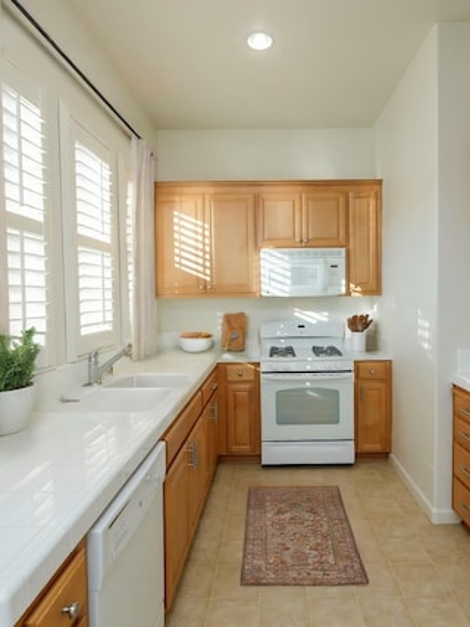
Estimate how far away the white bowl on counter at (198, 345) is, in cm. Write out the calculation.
Endpoints: (179, 345), (212, 345)
True size ≈ 28.3 cm
Size in pixels = 212 - 179 = 33 px
Focal length ≈ 420 px
Distance from the camera = focal length * true size / size in pixels = 420 * 28.3 / 33 = 360.2 cm
